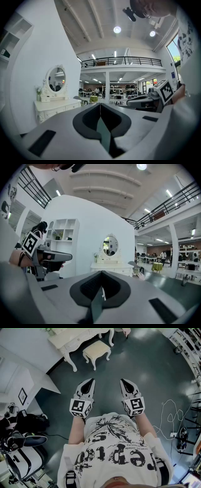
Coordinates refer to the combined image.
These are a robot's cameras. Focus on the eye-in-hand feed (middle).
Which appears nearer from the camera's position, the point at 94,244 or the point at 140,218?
the point at 94,244

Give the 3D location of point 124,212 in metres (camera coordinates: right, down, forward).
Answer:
(2.643, -3.518, 4.685)

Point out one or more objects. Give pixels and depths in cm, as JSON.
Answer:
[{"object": "dressing table", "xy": [110, 267], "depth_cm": 99.2}]

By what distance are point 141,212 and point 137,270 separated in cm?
548.5

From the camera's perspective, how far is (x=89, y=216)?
1512 millimetres

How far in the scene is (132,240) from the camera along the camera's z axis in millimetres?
1552

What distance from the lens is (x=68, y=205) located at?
149.2cm

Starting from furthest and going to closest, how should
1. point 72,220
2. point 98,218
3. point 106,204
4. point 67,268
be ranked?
point 106,204 → point 98,218 → point 72,220 → point 67,268

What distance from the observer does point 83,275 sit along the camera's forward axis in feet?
0.252

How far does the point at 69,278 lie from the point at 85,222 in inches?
65.14

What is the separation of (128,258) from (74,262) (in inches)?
65.74

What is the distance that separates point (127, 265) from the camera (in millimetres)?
1086

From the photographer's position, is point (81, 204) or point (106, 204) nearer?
point (81, 204)

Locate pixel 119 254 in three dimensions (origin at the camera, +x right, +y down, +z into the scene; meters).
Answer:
(0.569, 0.323, 1.407)

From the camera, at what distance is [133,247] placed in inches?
59.99

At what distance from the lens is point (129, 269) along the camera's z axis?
975 millimetres

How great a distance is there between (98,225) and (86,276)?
1.543 meters

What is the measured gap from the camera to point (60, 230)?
3.836ft
